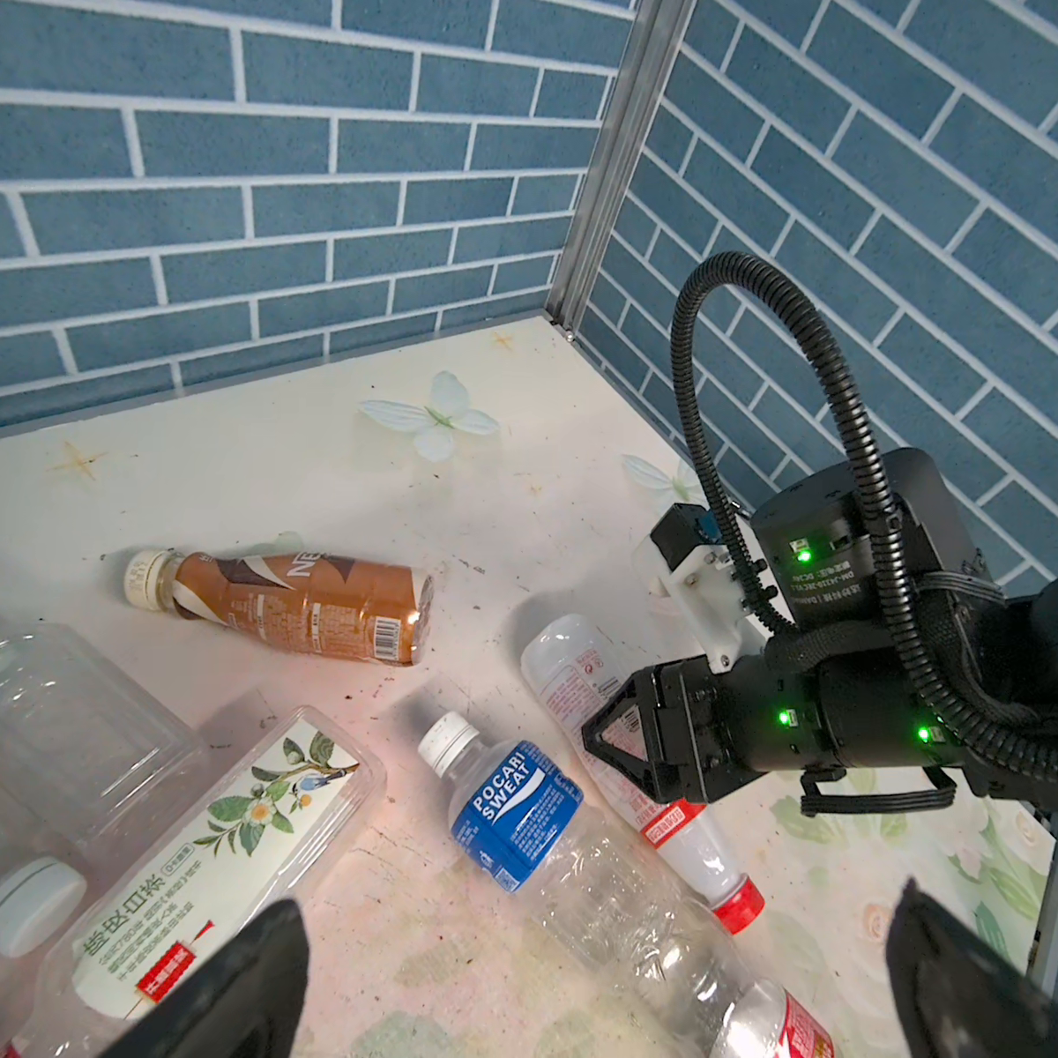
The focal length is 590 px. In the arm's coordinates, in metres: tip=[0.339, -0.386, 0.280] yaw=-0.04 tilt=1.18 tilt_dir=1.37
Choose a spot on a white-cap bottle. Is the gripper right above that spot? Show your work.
White-cap bottle: pixel (29, 906)
Going straight down, the gripper lands at: (386, 1042)
Gap right in the image ≈ -0.154 m
Gap up in the image ≈ 0.038 m
Image right, in the arm's axes = (cos(yaw), sin(yaw)) = (cos(-0.04), sin(-0.04)) = (0.999, -0.040)
Image up, in the arm's axes = (-sin(yaw), cos(yaw)) = (0.040, 0.999)
Move = gap right * image right + gap up * image up = -0.154 * (0.999, -0.040) + 0.038 * (0.040, 0.999) = (-0.152, 0.044) m
New position = tip + move = (0.339, -0.386) + (-0.152, 0.044) = (0.187, -0.342) m
Distance to move = sqrt((-0.152)^2 + 0.044^2) = 0.158 m
Lined up (within 0.02 m)? 0.158 >= 0.02, so no
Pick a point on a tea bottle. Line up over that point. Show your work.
Tea bottle: pixel (248, 825)
Going straight down, the gripper lands at: (386, 1042)
Gap right in the image ≈ -0.082 m
Gap up in the image ≈ 0.070 m
Image right, in the arm's axes = (cos(yaw), sin(yaw)) = (cos(-0.04), sin(-0.04)) = (0.999, -0.040)
Image up, in the arm's axes = (-sin(yaw), cos(yaw)) = (0.040, 0.999)
Move = gap right * image right + gap up * image up = -0.082 * (0.999, -0.040) + 0.070 * (0.040, 0.999) = (-0.079, 0.073) m
New position = tip + move = (0.339, -0.386) + (-0.079, 0.073) = (0.260, -0.313) m
Distance to move = sqrt((-0.079)^2 + 0.073^2) = 0.108 m
Lined up to begin with (within 0.02 m)? 0.108 >= 0.02, so no
